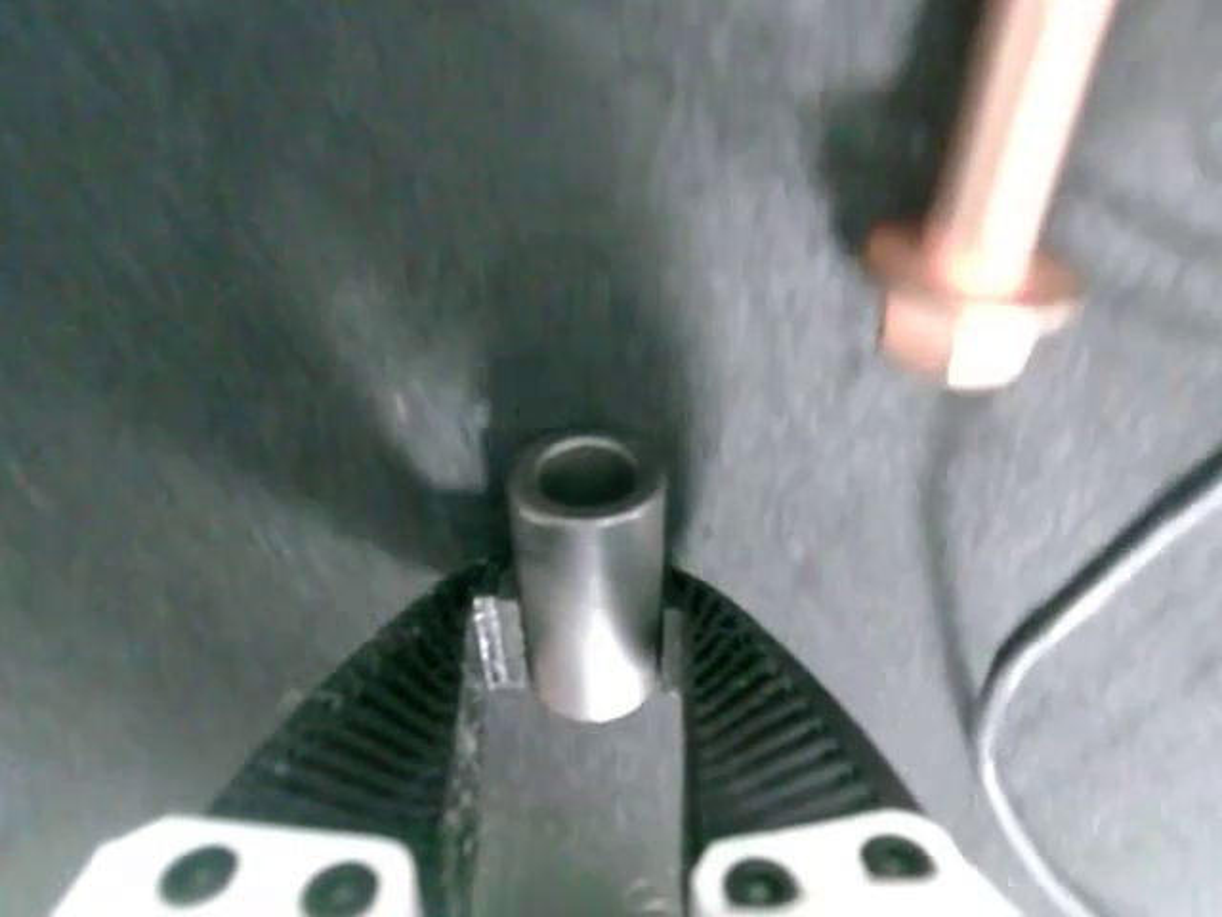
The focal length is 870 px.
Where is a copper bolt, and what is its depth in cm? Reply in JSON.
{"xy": [995, 174], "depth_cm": 8.8}
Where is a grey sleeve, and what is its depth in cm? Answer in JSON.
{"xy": [590, 554], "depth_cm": 10.4}
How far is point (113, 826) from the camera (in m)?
0.19
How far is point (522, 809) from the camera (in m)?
0.18
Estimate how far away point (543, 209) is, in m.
0.10
